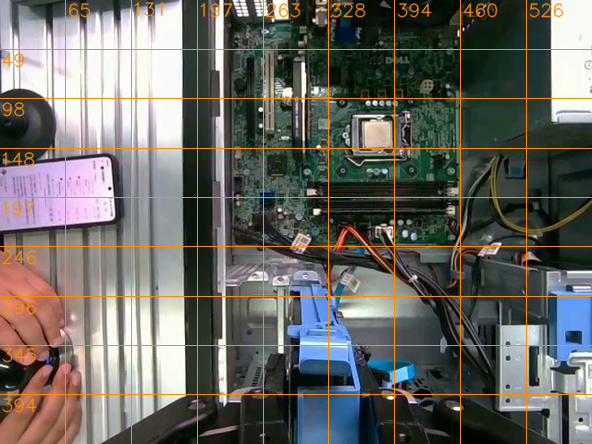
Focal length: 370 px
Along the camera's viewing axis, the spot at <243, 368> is forty centimetres out.
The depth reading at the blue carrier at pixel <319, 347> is thirteen centimetres.
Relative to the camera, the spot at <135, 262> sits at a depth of forty-two centimetres.
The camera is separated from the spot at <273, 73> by thirty-nine centimetres.
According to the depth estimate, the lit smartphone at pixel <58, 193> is forty-one centimetres from the camera.
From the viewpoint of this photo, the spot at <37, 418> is thirty-eight centimetres away.
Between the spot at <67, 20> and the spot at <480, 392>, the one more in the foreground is the spot at <480, 392>.
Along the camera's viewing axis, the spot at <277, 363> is fourteen centimetres out.
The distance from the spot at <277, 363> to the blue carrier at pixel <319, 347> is two centimetres.
